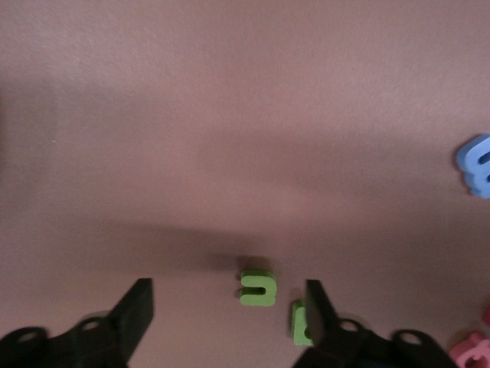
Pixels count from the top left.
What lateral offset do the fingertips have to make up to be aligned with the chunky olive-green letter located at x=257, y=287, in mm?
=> Probably 17 millimeters to the right.
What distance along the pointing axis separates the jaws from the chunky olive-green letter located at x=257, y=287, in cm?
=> 4.1 centimeters from the fingertips.
